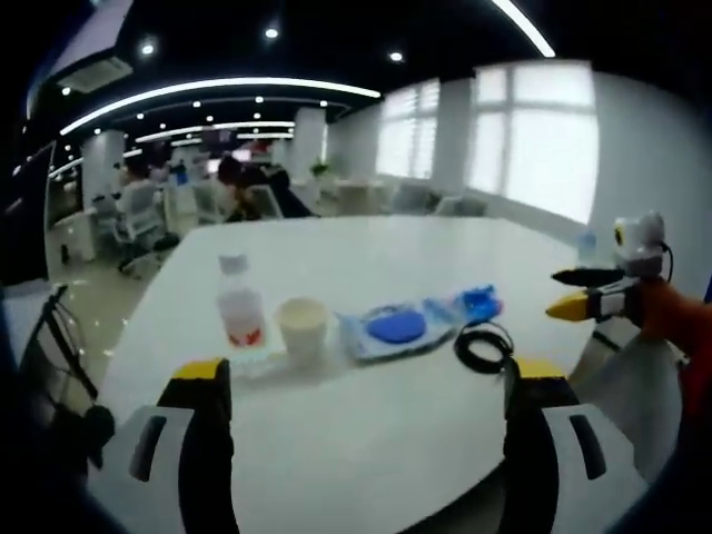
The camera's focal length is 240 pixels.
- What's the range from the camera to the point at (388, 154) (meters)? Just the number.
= 4.137
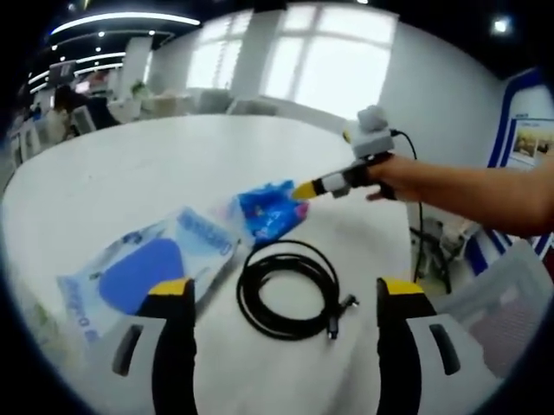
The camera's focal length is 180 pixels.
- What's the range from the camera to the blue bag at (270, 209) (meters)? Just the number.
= 0.278
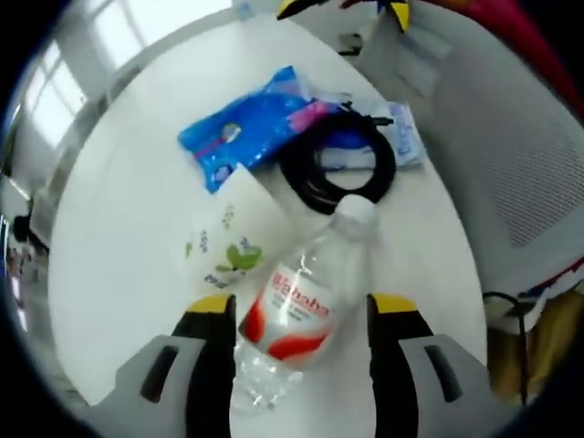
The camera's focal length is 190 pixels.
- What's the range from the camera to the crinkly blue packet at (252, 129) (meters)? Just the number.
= 0.163
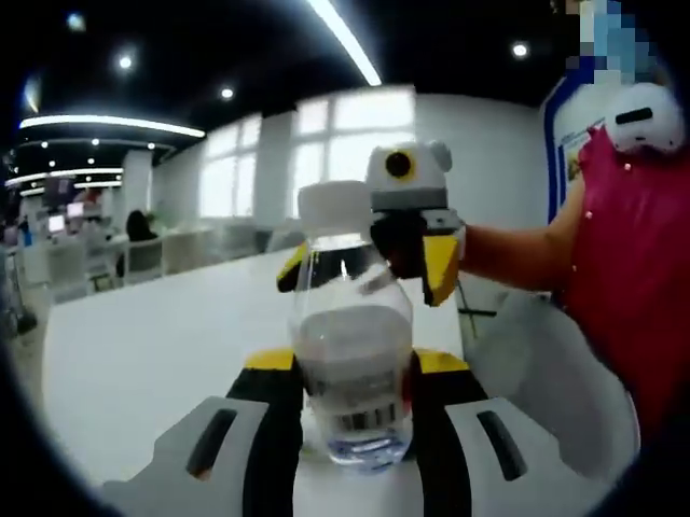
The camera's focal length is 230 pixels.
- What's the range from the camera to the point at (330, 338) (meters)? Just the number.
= 0.082
